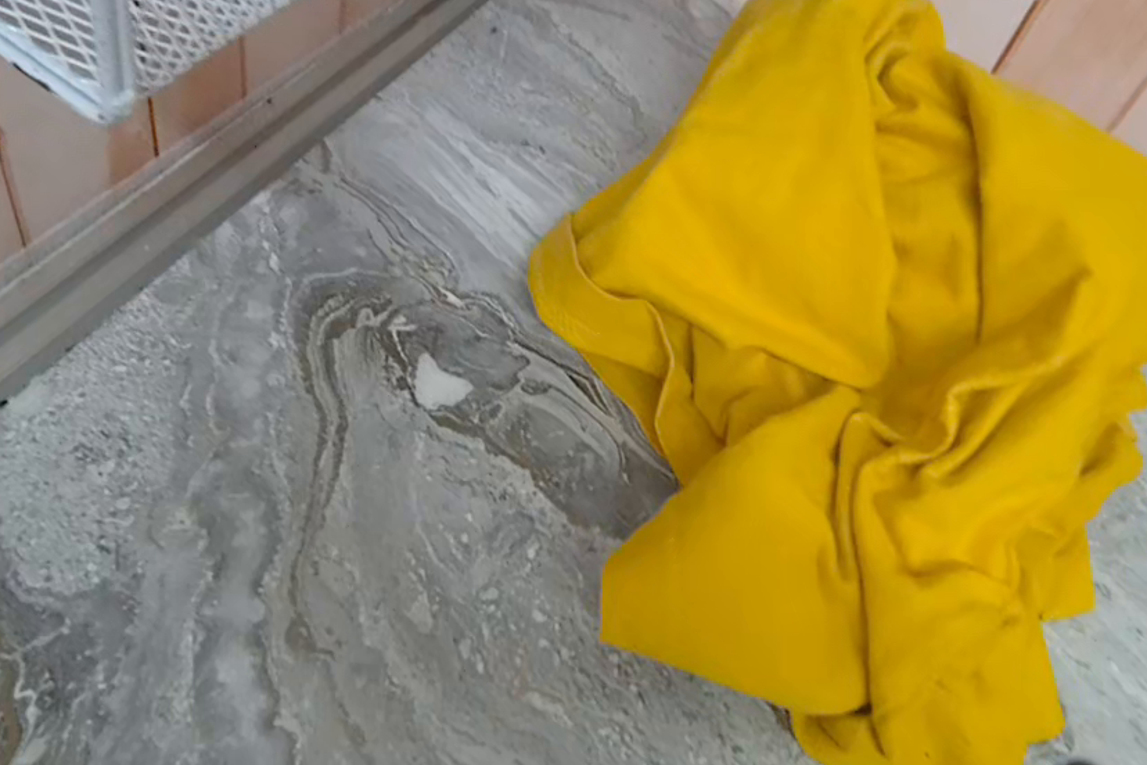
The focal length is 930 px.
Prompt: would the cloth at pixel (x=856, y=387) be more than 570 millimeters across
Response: No.

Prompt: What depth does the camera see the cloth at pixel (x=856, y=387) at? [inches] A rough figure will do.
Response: 12 inches from the camera.

